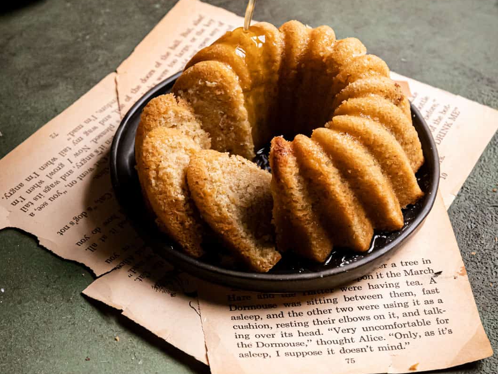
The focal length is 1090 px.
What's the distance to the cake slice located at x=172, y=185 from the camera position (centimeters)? roughly 46.5 cm
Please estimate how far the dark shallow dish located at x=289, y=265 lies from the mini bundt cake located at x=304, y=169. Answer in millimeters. roughly 43 mm
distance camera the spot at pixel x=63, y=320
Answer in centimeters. roughly 47.0 cm
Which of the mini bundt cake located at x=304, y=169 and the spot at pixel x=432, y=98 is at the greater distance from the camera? the spot at pixel x=432, y=98
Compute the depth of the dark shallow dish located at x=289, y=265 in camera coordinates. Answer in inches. roughly 18.5 in
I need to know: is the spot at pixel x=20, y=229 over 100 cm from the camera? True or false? false
